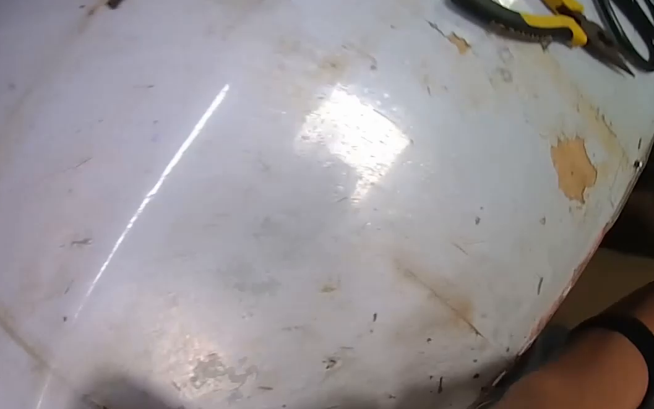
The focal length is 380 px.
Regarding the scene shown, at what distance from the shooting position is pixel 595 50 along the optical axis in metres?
0.200

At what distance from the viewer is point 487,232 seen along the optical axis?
199 millimetres

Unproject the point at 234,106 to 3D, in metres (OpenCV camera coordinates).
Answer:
(-0.045, -0.049, 0.180)

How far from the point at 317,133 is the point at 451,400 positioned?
0.570ft

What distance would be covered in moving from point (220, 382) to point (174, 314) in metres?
0.046

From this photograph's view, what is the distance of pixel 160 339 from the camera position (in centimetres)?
17.9

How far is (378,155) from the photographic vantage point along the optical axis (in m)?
0.189

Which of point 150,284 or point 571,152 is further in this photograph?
point 571,152

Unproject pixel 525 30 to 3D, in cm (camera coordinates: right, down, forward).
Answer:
(11.5, -10.4, 18.5)

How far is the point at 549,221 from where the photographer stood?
0.672 feet

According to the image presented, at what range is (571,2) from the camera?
18.6cm

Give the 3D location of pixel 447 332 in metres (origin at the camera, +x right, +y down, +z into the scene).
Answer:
(0.068, 0.071, 0.200)

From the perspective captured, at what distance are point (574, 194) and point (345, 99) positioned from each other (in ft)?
0.508

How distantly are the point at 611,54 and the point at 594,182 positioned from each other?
0.097 meters

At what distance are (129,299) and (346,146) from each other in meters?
0.137

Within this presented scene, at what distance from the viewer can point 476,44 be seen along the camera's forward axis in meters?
0.193

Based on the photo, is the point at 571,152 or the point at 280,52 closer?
the point at 280,52

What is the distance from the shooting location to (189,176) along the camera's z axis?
178 millimetres

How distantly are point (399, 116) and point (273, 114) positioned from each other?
0.063 meters

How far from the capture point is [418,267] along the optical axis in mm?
195
